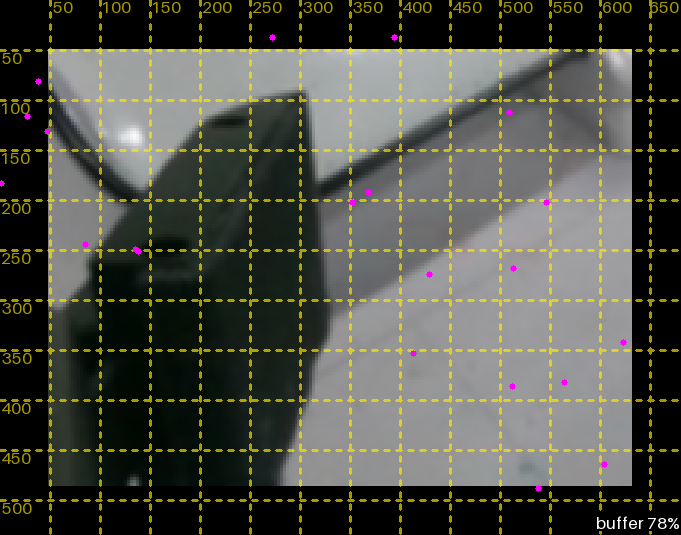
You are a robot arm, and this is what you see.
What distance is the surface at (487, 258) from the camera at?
I'd estimate 21.0 centimeters.

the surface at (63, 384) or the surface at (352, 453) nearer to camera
It looks like the surface at (63, 384) is nearer.

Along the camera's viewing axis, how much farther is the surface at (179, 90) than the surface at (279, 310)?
About 9.0 centimeters.

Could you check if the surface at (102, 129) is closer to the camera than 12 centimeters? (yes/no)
no

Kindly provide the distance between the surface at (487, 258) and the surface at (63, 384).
Around 14.5 centimeters, point to point.

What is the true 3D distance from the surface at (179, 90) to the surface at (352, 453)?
Approximately 7.7 centimeters.

